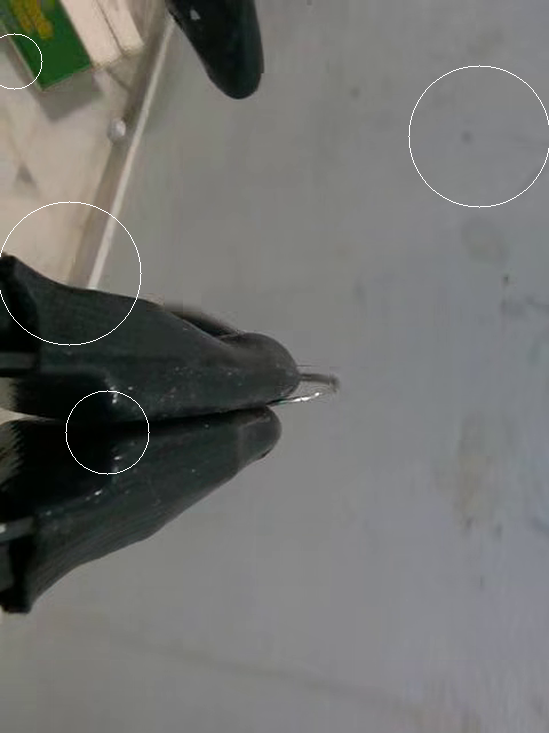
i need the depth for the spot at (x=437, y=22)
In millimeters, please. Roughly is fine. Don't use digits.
seven hundred ninety-seven millimetres
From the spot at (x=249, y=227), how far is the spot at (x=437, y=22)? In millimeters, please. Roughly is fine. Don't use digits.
four hundred seventy-eight millimetres
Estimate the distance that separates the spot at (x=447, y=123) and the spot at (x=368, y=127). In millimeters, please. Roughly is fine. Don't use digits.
one hundred twenty-seven millimetres
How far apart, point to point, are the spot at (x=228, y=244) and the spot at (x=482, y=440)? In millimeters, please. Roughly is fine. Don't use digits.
five hundred thirty-one millimetres
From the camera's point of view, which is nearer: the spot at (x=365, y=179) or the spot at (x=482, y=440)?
the spot at (x=482, y=440)
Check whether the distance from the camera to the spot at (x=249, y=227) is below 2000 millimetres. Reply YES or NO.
YES
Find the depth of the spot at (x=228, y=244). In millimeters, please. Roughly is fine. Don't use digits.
eight hundred thirteen millimetres
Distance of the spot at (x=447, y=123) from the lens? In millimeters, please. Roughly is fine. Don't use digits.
seven hundred fifty millimetres
